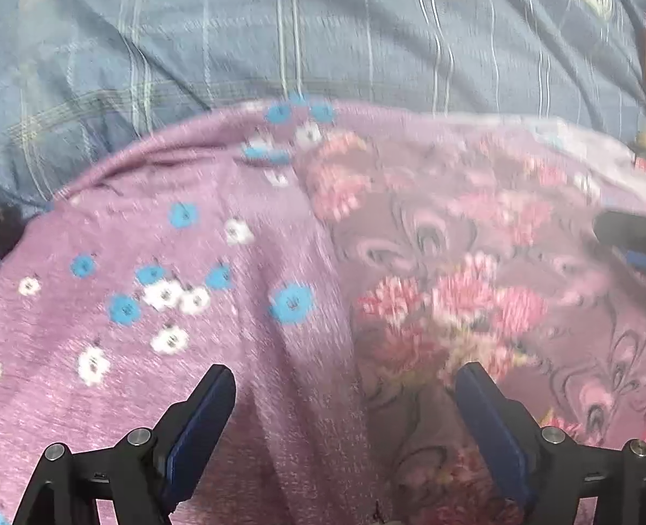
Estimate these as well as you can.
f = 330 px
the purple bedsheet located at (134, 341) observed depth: 153 mm
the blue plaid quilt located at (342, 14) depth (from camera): 251 mm
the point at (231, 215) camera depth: 224 mm
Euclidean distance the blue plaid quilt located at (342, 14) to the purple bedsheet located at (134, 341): 313 mm
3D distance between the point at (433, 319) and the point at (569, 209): 115 mm
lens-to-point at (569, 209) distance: 153 mm
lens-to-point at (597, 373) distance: 98 mm
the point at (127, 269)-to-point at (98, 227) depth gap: 32 mm
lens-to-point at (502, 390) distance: 105 mm
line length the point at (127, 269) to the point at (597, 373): 265 mm
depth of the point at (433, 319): 126 mm
